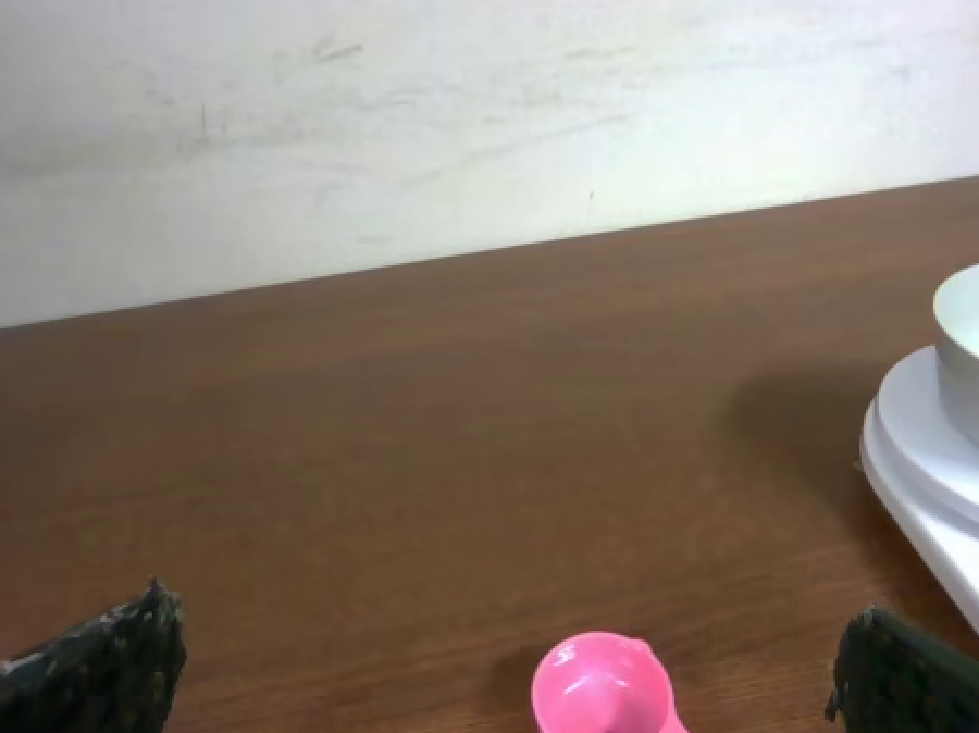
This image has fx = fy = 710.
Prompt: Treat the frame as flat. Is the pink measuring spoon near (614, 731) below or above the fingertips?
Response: below

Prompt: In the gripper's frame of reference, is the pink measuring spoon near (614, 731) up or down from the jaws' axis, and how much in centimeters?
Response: down 13.9

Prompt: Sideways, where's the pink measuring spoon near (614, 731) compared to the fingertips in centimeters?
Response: right 3.3

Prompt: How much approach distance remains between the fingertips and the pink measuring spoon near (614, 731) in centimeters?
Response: 9.5

